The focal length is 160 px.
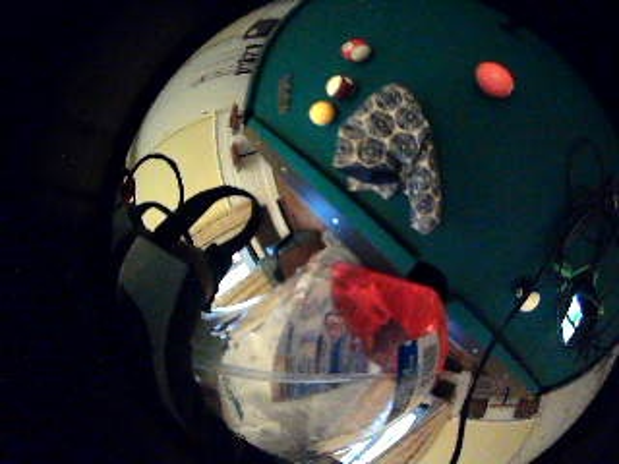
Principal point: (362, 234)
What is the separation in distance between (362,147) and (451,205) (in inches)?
7.03

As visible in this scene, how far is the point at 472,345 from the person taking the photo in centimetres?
29.1

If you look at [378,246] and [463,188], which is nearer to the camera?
[463,188]

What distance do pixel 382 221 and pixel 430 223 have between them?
0.429ft

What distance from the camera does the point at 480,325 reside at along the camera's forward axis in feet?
0.841

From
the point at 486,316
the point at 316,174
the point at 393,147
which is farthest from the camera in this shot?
the point at 316,174

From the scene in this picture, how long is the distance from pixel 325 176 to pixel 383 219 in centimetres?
18.8

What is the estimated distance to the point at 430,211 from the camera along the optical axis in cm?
24.4

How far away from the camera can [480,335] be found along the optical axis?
0.846 feet

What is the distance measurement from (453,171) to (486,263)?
7.19 inches

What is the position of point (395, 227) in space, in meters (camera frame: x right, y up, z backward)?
(0.072, 0.015, -0.347)

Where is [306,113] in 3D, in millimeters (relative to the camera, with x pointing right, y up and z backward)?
(-167, 358, -358)

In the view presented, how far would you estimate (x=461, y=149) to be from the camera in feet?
0.644

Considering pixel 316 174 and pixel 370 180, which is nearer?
pixel 370 180

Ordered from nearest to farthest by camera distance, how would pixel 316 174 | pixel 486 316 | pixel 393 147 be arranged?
pixel 393 147 < pixel 486 316 < pixel 316 174

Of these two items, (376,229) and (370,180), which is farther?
(376,229)

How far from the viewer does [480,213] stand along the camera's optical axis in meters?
0.217

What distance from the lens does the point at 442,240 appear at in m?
0.288

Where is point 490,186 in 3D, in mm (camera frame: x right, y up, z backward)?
(201, 75, -189)

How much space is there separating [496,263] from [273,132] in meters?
0.813

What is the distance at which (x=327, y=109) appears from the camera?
0.918ft

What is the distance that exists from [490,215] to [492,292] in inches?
6.51

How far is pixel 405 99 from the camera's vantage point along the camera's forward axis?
0.149 metres
